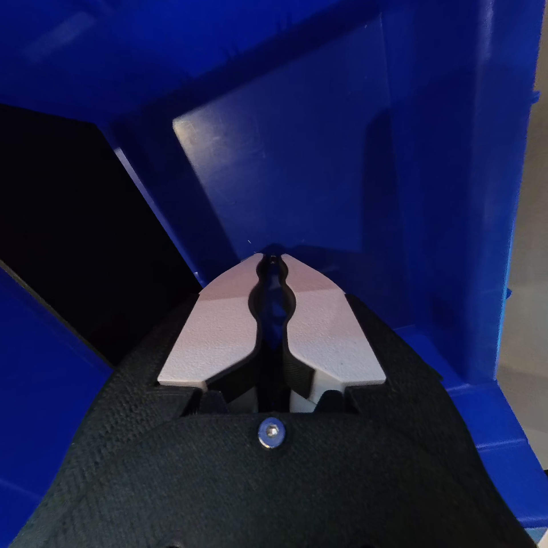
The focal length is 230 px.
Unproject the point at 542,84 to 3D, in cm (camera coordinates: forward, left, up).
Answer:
(10.4, -12.1, 8.5)

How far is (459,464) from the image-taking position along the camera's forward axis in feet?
0.157

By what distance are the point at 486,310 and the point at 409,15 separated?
12.1 cm

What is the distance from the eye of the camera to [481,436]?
0.113 metres

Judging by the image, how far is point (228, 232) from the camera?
0.453ft

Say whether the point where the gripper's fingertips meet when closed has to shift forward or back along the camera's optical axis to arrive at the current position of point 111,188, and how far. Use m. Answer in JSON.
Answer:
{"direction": "back", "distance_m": 0.042}

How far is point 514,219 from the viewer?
3.31 inches

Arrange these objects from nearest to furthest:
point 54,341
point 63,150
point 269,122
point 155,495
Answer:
point 155,495
point 63,150
point 269,122
point 54,341

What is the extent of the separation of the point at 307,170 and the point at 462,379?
0.148 metres

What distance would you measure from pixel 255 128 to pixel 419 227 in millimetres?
99

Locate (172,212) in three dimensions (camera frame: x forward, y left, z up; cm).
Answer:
(13.3, 5.9, 3.6)

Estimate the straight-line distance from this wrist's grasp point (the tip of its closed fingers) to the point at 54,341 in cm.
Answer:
17.8

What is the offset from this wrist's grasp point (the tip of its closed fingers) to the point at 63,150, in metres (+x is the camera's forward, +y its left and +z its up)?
(-0.060, 0.076, 0.036)

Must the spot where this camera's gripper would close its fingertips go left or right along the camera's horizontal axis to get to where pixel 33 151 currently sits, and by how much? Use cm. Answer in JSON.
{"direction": "left", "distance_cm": 7.5}

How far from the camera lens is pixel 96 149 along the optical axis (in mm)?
100

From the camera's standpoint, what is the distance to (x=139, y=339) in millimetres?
89

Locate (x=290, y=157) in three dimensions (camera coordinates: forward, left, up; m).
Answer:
(0.119, -0.009, 0.060)

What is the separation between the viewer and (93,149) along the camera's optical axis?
0.324 ft

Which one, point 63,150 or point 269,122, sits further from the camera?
point 269,122

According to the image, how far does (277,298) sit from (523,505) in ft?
0.464

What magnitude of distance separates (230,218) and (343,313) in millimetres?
85

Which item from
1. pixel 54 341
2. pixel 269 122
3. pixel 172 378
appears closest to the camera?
pixel 172 378

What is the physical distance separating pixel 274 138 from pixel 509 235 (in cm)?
10.7

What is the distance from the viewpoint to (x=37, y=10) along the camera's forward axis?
0.051 metres

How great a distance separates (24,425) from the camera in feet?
0.487

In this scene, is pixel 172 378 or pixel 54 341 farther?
pixel 54 341

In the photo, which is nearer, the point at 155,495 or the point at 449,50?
the point at 155,495
